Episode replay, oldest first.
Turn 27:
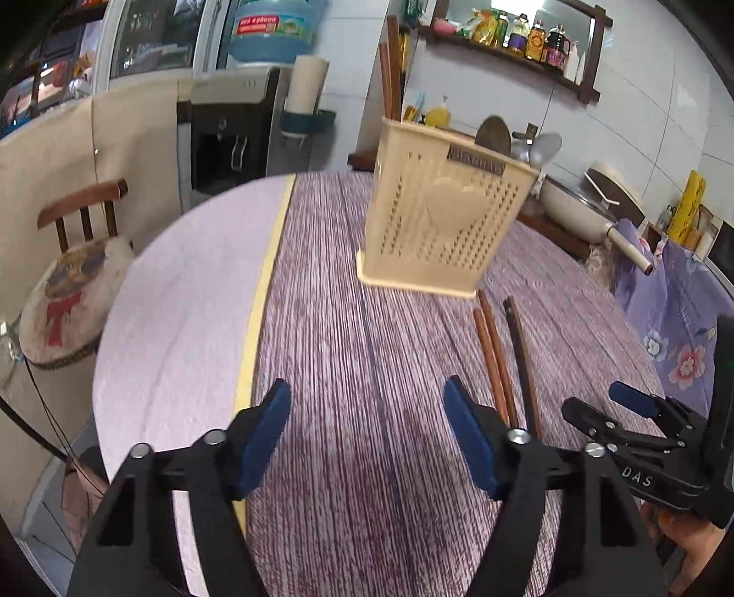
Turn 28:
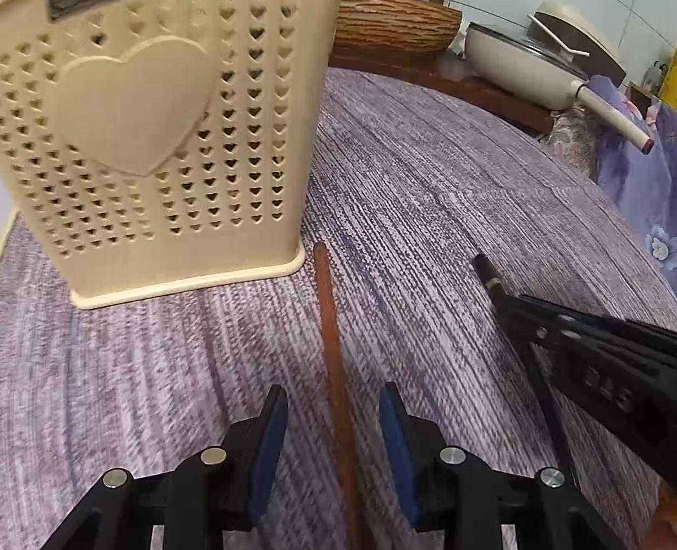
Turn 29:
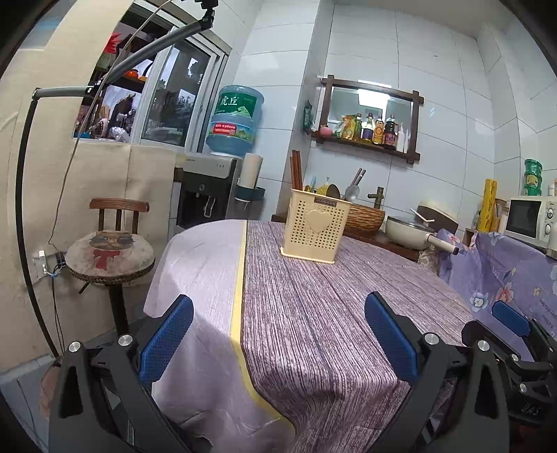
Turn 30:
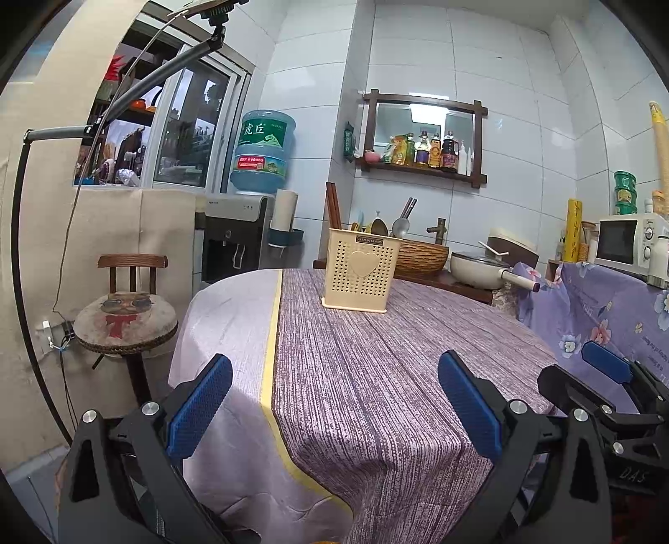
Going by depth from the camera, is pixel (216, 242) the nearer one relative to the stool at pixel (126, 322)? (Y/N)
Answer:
N
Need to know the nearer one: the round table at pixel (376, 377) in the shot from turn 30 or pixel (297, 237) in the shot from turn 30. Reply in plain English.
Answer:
The nearer one is the round table at pixel (376, 377) in the shot from turn 30.
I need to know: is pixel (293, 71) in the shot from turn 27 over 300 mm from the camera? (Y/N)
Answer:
Y
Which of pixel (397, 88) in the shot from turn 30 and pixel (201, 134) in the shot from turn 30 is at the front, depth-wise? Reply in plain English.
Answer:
It looks like pixel (201, 134) in the shot from turn 30 is nearer.
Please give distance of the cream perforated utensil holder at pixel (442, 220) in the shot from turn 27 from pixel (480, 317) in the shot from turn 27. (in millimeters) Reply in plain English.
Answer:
Straight line: 105 mm.
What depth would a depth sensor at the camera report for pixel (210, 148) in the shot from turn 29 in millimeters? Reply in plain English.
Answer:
Its depth is about 1076 mm.
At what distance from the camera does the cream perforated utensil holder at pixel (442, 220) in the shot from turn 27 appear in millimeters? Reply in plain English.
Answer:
Maybe 226 mm.
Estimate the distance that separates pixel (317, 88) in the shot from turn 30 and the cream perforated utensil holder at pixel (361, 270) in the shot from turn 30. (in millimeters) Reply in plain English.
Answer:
~1116 mm
